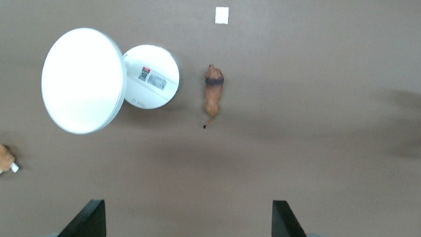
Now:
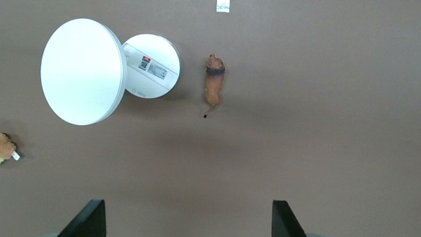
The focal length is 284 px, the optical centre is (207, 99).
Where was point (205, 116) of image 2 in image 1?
[204, 127]
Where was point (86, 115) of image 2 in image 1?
[86, 122]
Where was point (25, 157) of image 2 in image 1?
[24, 169]
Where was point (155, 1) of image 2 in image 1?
[155, 13]
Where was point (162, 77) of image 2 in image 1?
[162, 88]
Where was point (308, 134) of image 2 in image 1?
[308, 144]
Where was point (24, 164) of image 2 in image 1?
[22, 175]
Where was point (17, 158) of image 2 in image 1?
[15, 170]
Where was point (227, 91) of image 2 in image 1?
[227, 101]
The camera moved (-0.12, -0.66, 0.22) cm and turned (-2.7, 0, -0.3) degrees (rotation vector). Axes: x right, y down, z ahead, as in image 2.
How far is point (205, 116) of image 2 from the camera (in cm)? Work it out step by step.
Same point in image 1: (204, 127)
Lens distortion: small
Without the rotation = (204, 127) rotated by (2.7, 0, 0.3) degrees = (204, 114)
Disparity in y = 114 − 116 = -2 px, too small to triangulate
Depth ≈ 56.8 cm
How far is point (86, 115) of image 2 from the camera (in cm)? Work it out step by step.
Same point in image 1: (86, 122)
Lens distortion: small
Without the rotation = (86, 122) rotated by (2.7, 0, 0.3) degrees = (86, 108)
Disparity in y = 108 − 115 = -7 px, too small to triangulate
Depth ≈ 30.2 cm
